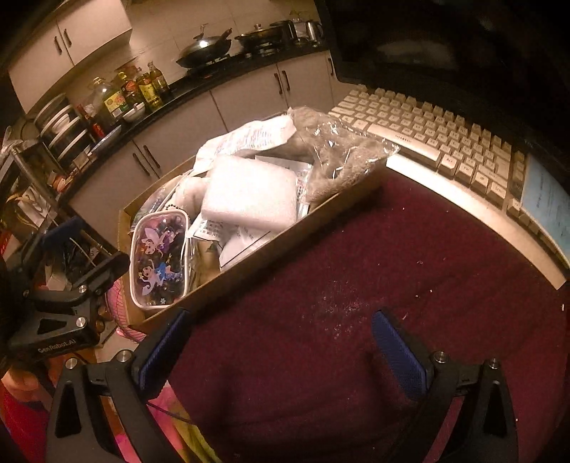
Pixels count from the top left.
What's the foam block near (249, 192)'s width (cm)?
8.4 cm.
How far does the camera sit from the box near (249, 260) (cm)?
17.4 cm.
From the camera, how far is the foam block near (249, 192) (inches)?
7.5 in.
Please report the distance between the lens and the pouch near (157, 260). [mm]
184 mm.
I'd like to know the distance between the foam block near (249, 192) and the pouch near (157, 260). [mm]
109 mm.
